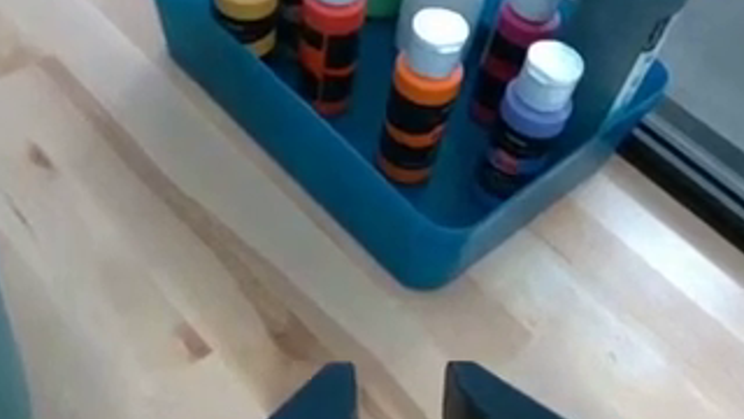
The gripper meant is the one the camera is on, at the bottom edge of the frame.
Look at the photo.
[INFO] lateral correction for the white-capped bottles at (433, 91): right
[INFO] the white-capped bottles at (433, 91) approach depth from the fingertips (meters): 0.28
